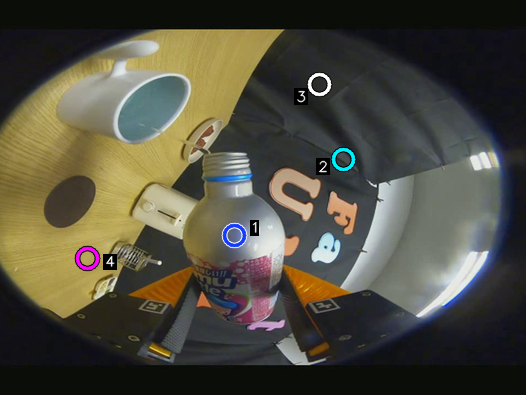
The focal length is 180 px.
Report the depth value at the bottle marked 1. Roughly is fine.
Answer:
91 mm.
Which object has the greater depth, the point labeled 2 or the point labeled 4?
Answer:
The point labeled 2.
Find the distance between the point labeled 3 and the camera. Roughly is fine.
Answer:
628 mm.
